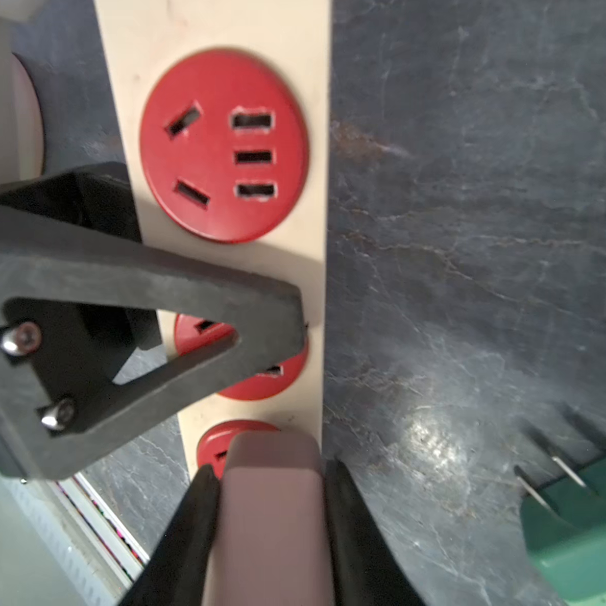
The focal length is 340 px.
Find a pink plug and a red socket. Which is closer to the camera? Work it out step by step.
Pink plug: pixel (272, 523), depth ≈ 7.4 cm
Red socket: pixel (214, 446), depth ≈ 10.0 cm
Comparison: 7.4 < 10.0
Closer: pink plug
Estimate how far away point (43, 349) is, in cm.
7.8
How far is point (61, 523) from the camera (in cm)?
32.1
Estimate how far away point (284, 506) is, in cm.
7.5
